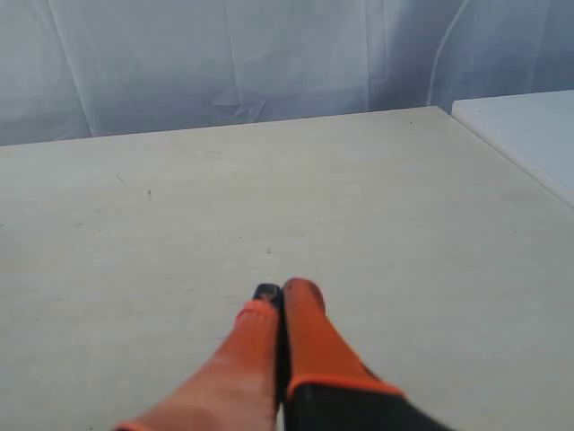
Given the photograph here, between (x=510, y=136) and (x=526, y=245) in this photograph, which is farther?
(x=510, y=136)

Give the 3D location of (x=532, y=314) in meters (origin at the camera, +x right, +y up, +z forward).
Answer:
(0.190, -0.091, 0.345)

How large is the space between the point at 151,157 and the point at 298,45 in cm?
29.2

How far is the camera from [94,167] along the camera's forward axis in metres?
0.572

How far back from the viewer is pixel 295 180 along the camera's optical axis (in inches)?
20.75

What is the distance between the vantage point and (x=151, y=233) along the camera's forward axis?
17.64 inches

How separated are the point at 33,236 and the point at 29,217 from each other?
0.129 feet

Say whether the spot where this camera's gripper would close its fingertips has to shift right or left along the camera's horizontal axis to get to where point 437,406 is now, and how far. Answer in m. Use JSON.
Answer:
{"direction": "right", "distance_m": 0.097}

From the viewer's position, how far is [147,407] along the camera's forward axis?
0.958 feet

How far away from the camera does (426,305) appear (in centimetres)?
35.6

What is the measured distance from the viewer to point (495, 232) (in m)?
0.431

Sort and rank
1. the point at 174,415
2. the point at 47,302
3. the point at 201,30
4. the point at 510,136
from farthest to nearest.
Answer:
the point at 201,30, the point at 510,136, the point at 47,302, the point at 174,415

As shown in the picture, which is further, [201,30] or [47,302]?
[201,30]

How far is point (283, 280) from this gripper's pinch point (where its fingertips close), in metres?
0.268

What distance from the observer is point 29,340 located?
0.341 m

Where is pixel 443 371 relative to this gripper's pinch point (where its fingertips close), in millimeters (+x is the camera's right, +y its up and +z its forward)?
(109, -88, 186)

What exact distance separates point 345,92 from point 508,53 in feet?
0.960

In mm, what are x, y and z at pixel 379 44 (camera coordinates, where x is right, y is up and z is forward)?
(152, 246, 717)

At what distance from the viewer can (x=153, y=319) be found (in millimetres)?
354

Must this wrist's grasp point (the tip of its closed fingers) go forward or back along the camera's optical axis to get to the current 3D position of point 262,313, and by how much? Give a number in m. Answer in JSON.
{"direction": "back", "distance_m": 0.025}

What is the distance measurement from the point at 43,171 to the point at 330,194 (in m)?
0.366

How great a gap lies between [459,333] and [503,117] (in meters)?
0.416

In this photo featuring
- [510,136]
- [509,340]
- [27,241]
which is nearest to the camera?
[509,340]

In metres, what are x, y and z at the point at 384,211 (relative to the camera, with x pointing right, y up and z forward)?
(0.104, -0.015, 0.466)

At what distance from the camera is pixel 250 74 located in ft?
2.327

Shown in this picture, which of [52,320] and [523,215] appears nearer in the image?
[52,320]

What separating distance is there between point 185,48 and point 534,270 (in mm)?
549
